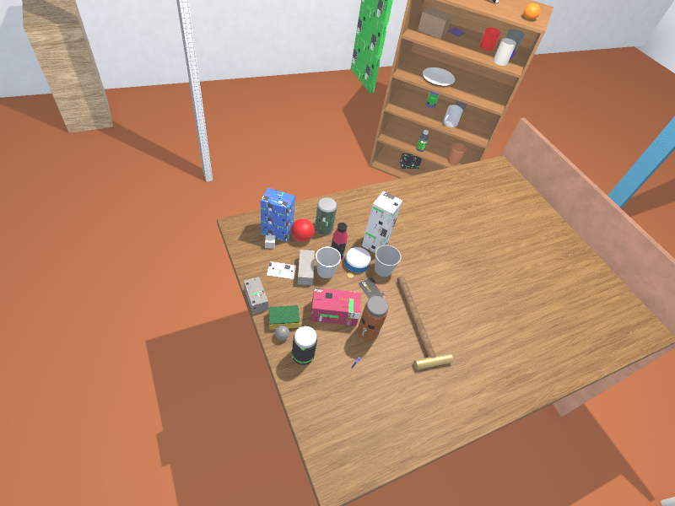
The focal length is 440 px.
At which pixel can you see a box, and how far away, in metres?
(381, 221), 1.361 metres

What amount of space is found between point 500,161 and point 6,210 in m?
2.492

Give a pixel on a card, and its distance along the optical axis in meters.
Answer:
[281, 270], 1.389 meters

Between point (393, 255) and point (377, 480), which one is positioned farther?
point (393, 255)

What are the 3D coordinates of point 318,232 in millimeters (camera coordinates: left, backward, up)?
(65, -1495, 71)

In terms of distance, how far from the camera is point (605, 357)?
133.9cm

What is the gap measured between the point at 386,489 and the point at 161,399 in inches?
38.53

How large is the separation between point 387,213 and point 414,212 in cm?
32.7

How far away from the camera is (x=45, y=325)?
194.8 centimetres

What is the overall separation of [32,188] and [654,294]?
2.947 m

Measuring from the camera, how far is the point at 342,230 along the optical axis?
52.41 inches

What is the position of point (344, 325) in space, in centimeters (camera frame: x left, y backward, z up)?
(-2.1, -129.6, -21.4)

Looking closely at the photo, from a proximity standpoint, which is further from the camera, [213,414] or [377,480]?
[213,414]

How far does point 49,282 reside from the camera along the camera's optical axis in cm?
208.3

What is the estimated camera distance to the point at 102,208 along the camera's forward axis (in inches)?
94.32

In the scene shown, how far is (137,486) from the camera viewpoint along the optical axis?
5.301ft

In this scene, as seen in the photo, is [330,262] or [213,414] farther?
[213,414]

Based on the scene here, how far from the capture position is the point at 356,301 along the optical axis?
49.74 inches

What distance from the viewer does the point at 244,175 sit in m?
2.690
